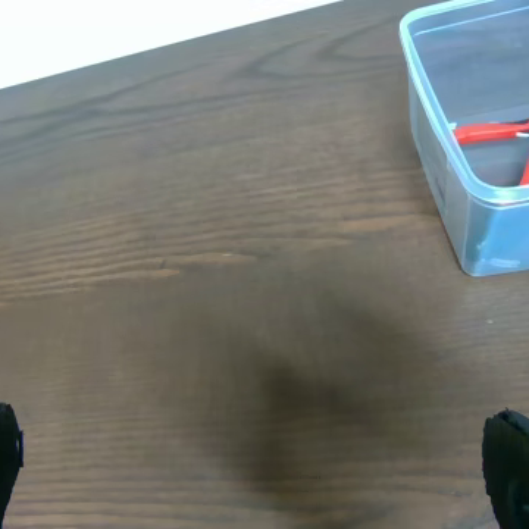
[request] Could you tell me how far to the left or right the container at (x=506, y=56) is from the fingers, in mm?
[reply] right 201 mm
[request] Does the hand have to go higher or lower in its camera image to point at the container?
[reply] up
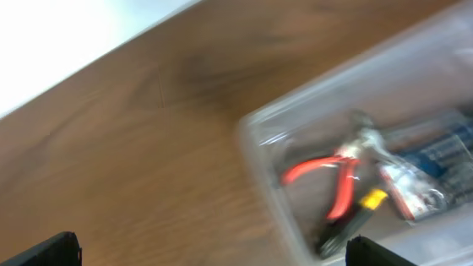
[request] Could you tell me how far to the left or right the container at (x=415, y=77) is from the fingers, in mm?
[reply] right 249 mm
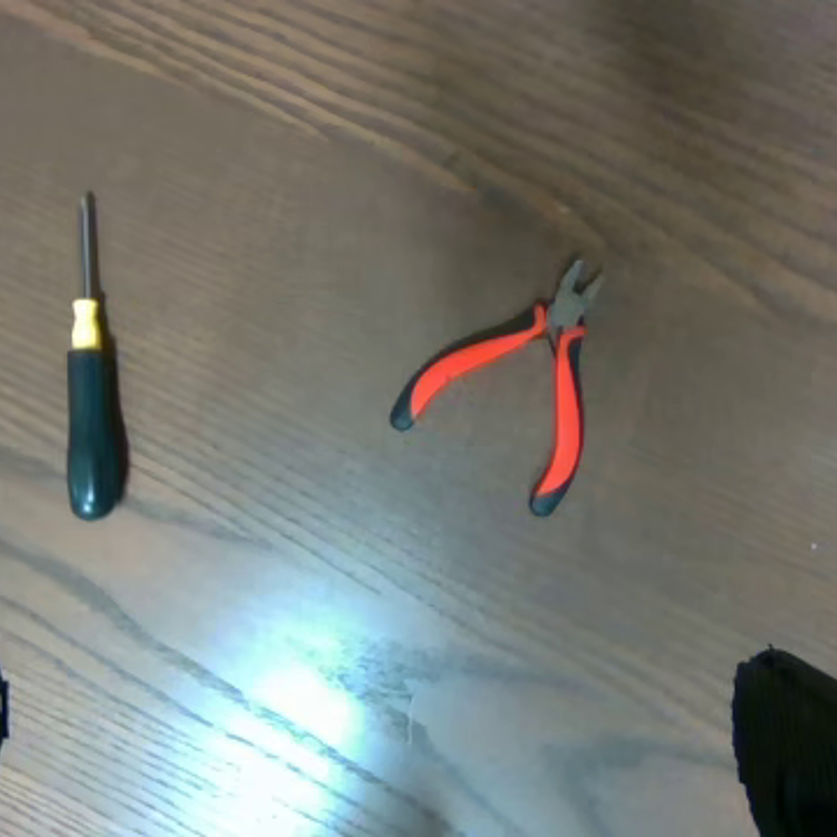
[request] Could you tell me how far to the left or right the pliers is from the fingers, in mm?
[reply] right 80 mm
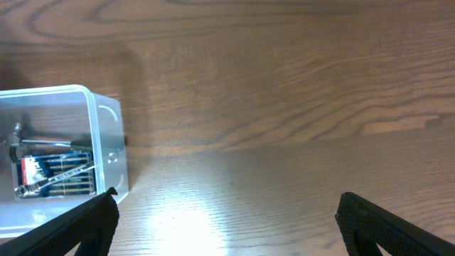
[request] Could you tell me how far to the left or right the container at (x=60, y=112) is from the fingers, in mm?
[reply] left 281 mm
